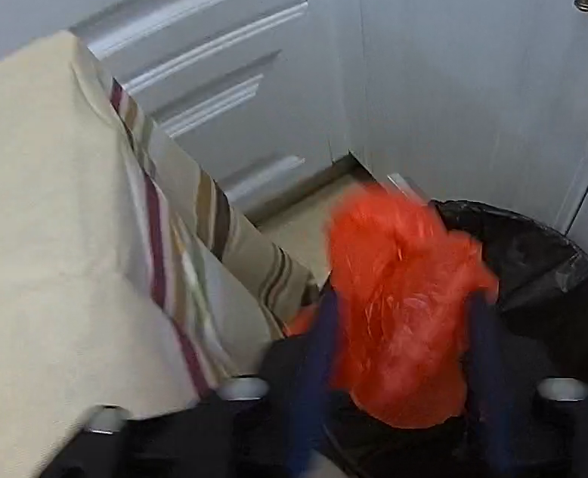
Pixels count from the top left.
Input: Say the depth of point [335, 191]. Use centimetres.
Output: Estimated at 84.3 centimetres.
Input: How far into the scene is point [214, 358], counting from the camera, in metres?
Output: Looks like 0.212 metres.
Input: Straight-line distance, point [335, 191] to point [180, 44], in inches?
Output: roughly 16.7 inches
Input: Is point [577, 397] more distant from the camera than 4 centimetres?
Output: yes
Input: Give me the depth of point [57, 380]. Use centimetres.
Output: About 13.3 centimetres.
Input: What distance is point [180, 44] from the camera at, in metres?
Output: It's about 0.502 metres away.
